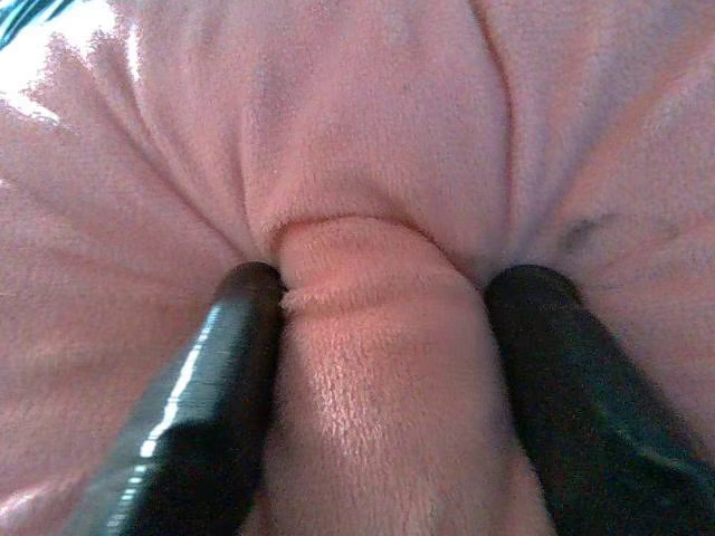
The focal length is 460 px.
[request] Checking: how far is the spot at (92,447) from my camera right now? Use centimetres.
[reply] About 7.8 centimetres from the camera.
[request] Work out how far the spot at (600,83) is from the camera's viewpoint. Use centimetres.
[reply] Depth: 7.4 centimetres.
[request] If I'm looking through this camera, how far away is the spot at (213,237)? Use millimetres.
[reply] The spot at (213,237) sits about 97 millimetres away.
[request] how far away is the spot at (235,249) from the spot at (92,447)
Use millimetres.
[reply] 44 millimetres or so.
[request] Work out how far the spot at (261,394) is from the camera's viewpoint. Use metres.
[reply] About 0.070 metres.
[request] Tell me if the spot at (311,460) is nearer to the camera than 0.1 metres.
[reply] yes
